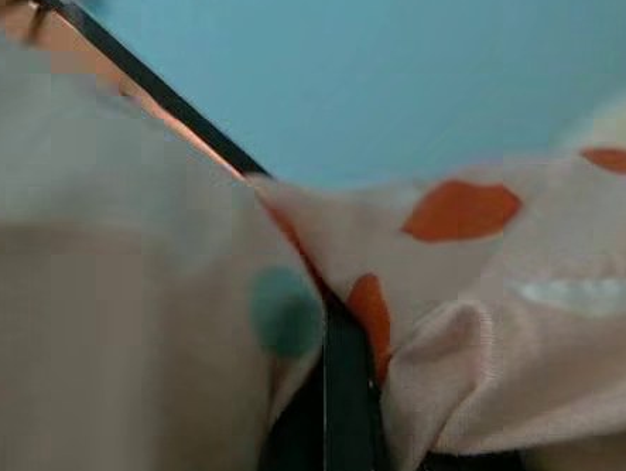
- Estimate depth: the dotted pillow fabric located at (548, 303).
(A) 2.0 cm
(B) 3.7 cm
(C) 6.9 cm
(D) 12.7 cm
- C
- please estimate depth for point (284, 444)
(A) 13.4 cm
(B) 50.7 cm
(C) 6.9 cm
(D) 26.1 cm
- C
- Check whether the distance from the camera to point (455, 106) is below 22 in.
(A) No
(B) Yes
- B
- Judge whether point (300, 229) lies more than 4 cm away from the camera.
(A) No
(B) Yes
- B
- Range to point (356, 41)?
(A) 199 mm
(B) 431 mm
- B
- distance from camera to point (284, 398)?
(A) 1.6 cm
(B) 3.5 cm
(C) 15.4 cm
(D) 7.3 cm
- D
